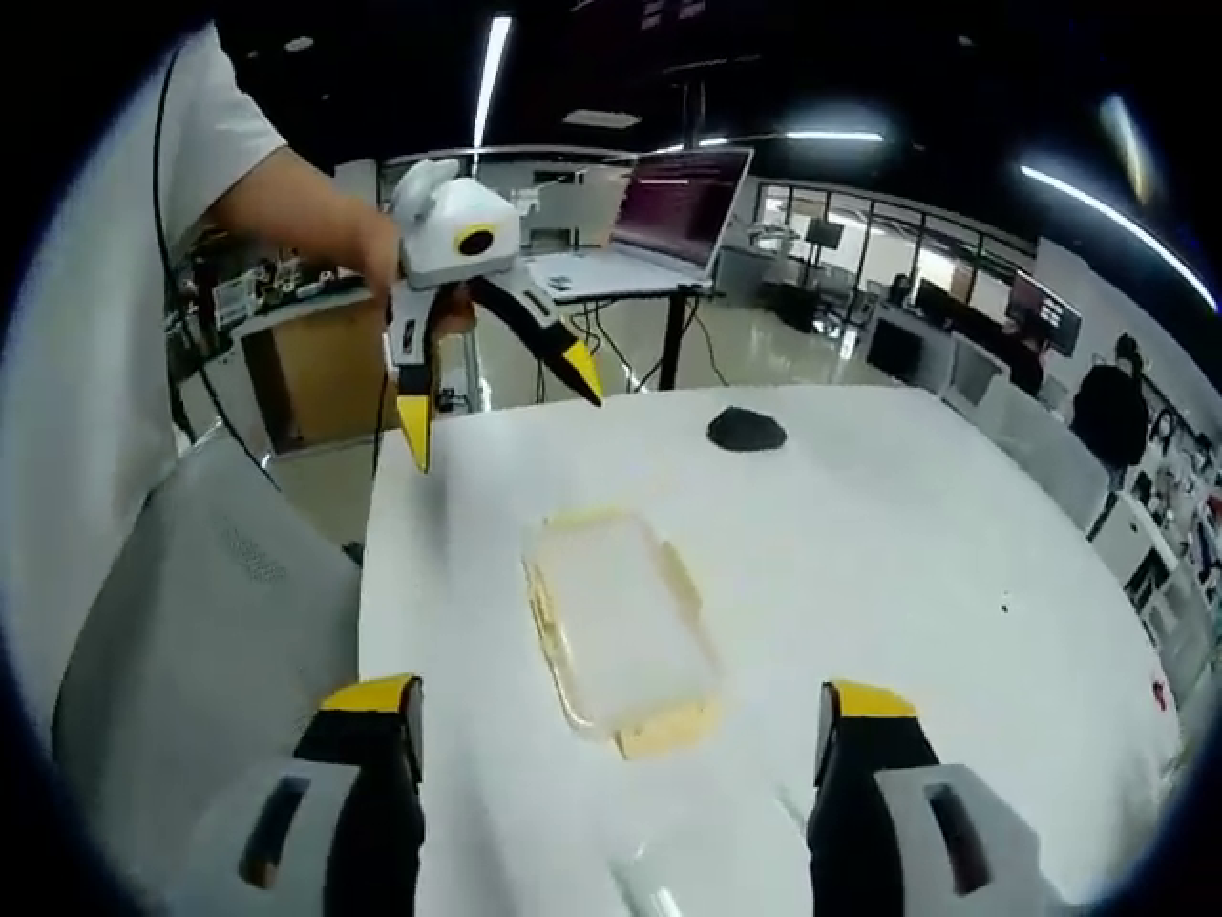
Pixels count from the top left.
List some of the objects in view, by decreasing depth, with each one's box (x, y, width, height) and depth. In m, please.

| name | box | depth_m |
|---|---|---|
| gray chair | [817, 266, 38, 47] | 4.080 |
| computer monitor | [806, 220, 38, 30] | 3.613 |
| computer monitor | [865, 321, 59, 65] | 3.262 |
| laptop | [525, 147, 227, 157] | 0.582 |
| computer monitor | [611, 149, 141, 126] | 0.563 |
| clear plastic food container | [523, 510, 197, 248] | 0.254 |

